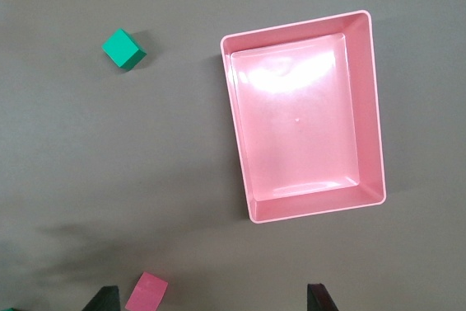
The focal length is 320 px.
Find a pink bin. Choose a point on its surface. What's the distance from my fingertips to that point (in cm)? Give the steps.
Where the fingertips would meet: pixel (214, 289), depth ≈ 16.4 cm
Pink bin: pixel (301, 78), depth ≈ 60.7 cm
Forward = object depth - fingertip depth = 60.7 - 16.4 = 44.3 cm
Right of the fingertips ≈ 13.8 cm
Down from the fingertips ≈ -23.9 cm
Straight-line distance = sqrt(forward^2 + right^2 + down^2) = sqrt(44.3^2 + 13.8^2 + (-23.9)^2) = 52.2 cm
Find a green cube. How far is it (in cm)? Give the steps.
Location: (122, 48)
Edges: (113, 60), (134, 39)
Span in the image = sqrt((134 - 113)^2 + (60 - 39)^2) = 30 px
True span ≈ 5.3 cm
Distance from the camera = focal length * true span / span in the image = 320 * 5.3 / 30 = 56.5 cm
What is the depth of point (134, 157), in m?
0.653
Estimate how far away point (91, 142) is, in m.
0.649
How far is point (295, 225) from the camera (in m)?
0.672
